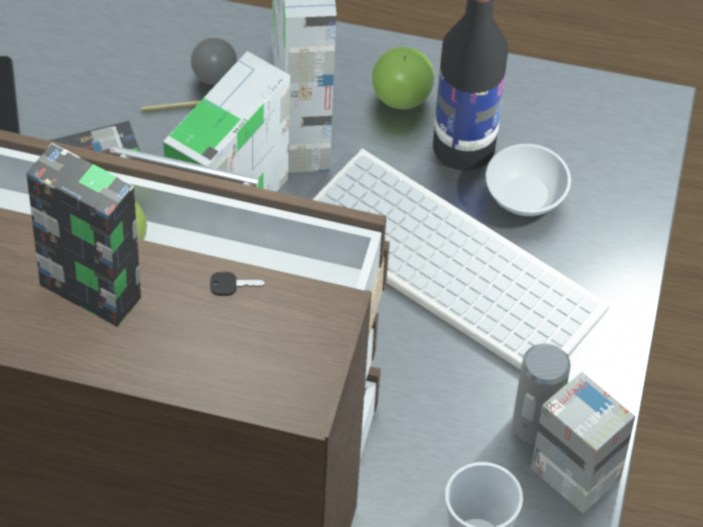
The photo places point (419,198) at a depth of 3.03 m.
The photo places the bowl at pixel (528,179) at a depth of 3.07 m.
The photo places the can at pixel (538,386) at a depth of 2.77 m.
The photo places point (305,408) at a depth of 2.39 m.
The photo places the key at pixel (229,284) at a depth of 2.46 m.
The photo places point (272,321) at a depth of 2.45 m.
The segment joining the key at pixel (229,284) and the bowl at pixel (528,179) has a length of 0.70 m.
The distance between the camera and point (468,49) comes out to 2.91 m.
